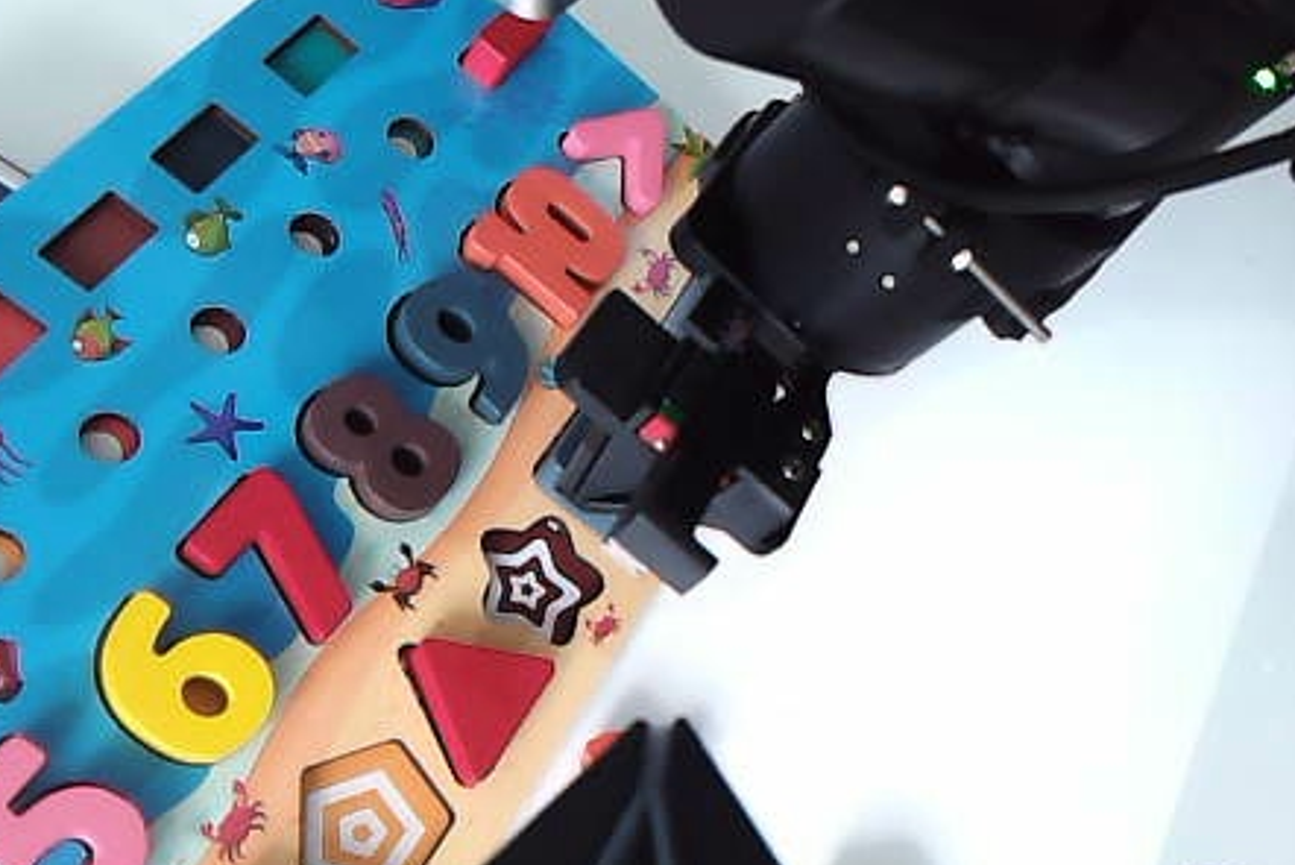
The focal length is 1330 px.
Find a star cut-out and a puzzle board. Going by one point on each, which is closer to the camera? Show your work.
Star cut-out: pixel (540, 584), depth ≈ 37.1 cm
Puzzle board: pixel (194, 628), depth ≈ 32.6 cm
Compare the depths: 32.6 < 37.1
Closer: puzzle board
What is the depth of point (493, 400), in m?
0.380
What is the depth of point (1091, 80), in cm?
18.5
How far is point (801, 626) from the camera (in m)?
0.402
